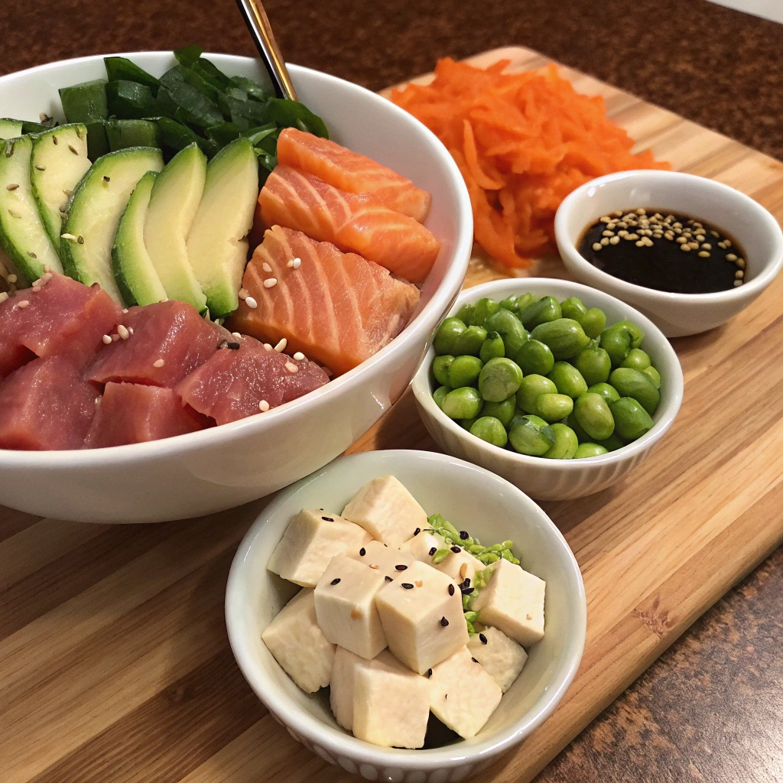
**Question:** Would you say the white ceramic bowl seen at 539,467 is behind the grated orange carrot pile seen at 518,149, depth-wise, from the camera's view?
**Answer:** no

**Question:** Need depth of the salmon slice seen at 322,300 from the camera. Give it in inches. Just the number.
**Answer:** 13.1

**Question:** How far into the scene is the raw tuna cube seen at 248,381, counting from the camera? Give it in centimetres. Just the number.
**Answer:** 30.7

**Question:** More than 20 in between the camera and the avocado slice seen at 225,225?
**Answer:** no

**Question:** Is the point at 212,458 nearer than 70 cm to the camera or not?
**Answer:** yes

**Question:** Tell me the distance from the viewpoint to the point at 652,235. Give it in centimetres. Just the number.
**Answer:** 46.8

